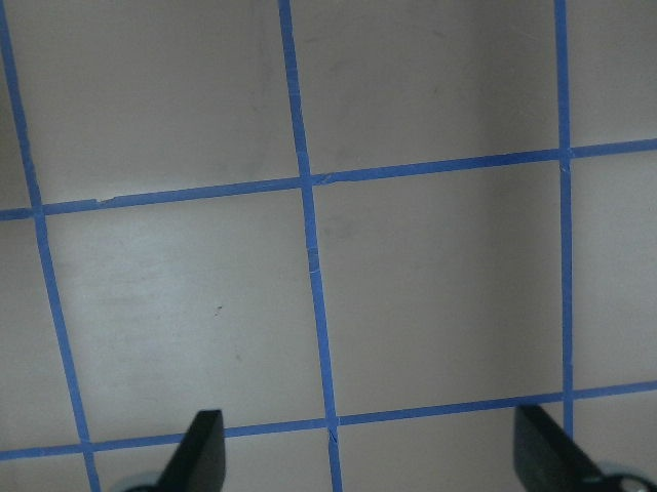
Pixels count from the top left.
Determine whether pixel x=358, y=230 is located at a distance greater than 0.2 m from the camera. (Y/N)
Y
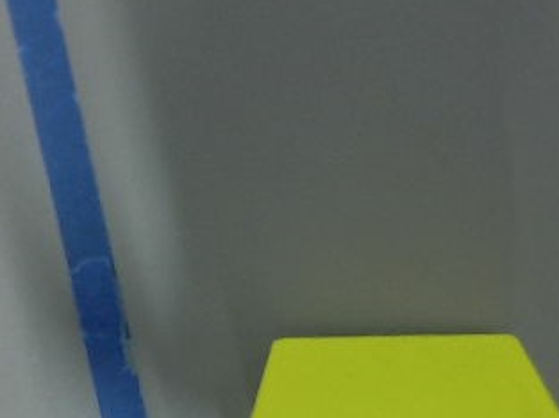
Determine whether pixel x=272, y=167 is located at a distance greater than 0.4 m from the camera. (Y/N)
N
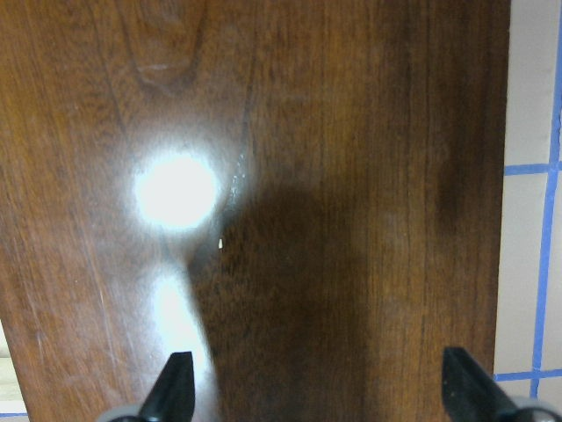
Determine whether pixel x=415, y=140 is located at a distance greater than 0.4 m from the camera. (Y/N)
N
